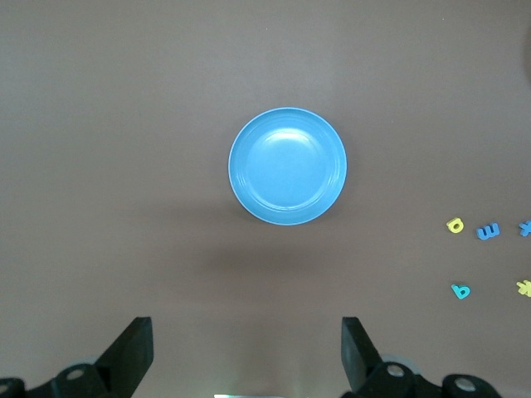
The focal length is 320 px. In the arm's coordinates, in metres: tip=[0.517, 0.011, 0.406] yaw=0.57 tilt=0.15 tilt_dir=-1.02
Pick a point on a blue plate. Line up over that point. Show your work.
Blue plate: pixel (288, 166)
Going straight down, the gripper lands at: (262, 183)
Error right in the image ~ 0.044 m
Error up in the image ~ 0.029 m
Image right, in the arm's axes = (cos(yaw), sin(yaw)) = (cos(0.57), sin(0.57)) = (0.842, 0.540)
Image up, in the arm's axes = (-sin(yaw), cos(yaw)) = (-0.540, 0.842)
Move = error right * image right + error up * image up = 0.044 * (0.842, 0.540) + 0.029 * (-0.540, 0.842) = (0.021, 0.048) m
Goal = tip + move = (0.517, 0.011) + (0.021, 0.048) = (0.538, 0.059) m
Distance to move = sqrt(0.021**2 + 0.048**2) = 0.052 m
Lined up to begin with (within 0.02 m)? 0.052 >= 0.02, so no
